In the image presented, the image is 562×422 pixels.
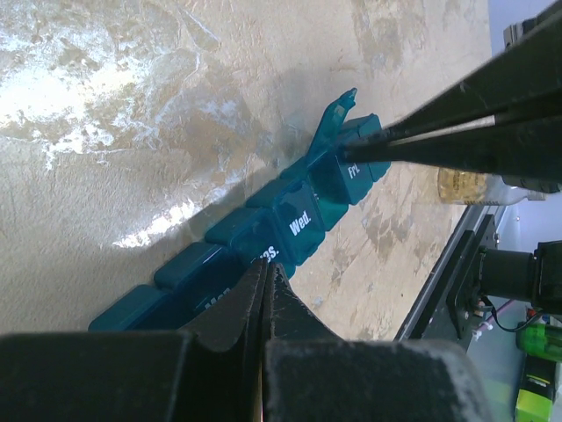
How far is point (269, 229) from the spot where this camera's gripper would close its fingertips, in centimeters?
1.9

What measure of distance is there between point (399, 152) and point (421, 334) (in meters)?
0.259

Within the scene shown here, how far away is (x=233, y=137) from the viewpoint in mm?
168

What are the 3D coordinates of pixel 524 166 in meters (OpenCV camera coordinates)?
(0.081, -0.016, 0.115)

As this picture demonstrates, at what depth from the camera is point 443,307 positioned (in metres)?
0.395

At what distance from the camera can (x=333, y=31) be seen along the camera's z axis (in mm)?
225

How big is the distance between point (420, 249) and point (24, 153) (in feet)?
1.079

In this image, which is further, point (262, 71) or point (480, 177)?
point (480, 177)

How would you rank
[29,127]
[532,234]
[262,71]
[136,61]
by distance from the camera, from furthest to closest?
[532,234]
[262,71]
[136,61]
[29,127]

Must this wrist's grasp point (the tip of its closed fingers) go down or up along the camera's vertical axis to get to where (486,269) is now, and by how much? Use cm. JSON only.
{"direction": "down", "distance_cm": 4.7}

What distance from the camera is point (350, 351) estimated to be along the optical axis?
1.30 inches

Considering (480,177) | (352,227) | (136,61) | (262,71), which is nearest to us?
(136,61)

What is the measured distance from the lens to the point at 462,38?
0.418 metres

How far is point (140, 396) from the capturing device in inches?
1.20

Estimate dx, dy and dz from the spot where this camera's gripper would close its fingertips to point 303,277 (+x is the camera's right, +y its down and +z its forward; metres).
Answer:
(0.019, 0.015, 0.064)

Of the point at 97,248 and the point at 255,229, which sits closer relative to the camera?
the point at 97,248

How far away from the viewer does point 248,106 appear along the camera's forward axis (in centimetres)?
17.4

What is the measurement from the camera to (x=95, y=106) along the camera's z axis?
12.3 centimetres

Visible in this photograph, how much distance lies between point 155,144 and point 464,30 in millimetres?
442

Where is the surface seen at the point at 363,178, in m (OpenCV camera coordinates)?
(0.048, -0.022, 0.213)

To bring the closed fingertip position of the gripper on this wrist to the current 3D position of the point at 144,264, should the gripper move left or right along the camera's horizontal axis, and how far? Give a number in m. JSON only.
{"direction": "left", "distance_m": 0.050}

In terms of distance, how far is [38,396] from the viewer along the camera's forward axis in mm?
30

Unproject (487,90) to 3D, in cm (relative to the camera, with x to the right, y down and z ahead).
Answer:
(7.3, -4.5, 12.3)

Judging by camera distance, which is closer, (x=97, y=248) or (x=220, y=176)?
(x=97, y=248)

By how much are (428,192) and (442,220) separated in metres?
0.053

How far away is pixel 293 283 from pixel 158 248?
90mm

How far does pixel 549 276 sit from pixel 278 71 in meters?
0.392
